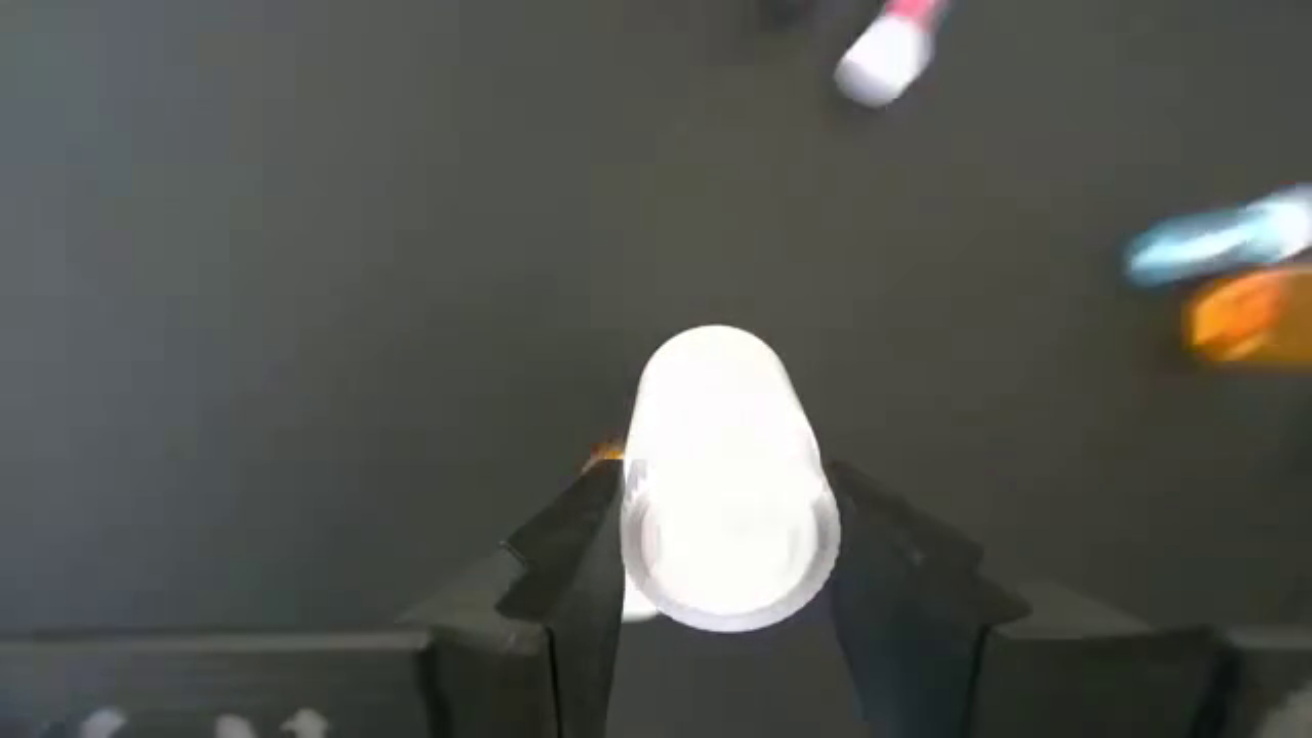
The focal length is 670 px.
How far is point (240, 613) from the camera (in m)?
0.26
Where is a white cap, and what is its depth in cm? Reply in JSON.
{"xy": [886, 60], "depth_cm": 25.1}
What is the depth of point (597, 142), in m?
0.26
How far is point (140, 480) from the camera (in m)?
0.25
